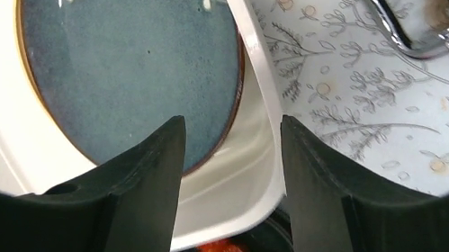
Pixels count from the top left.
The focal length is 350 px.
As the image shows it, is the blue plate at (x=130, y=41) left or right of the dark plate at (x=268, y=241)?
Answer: Left.
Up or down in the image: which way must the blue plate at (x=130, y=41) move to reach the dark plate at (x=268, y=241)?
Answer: Down.
